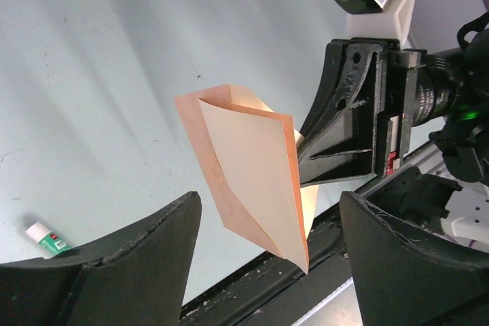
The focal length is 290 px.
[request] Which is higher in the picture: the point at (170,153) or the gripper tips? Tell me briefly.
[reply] The point at (170,153) is higher in the picture.
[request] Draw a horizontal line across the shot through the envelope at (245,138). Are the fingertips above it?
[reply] No.
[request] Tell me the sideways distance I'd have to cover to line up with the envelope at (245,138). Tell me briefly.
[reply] Maybe 0.018m to the left.
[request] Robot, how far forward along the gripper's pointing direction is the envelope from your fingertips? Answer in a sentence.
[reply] The envelope is 0.067m ahead.
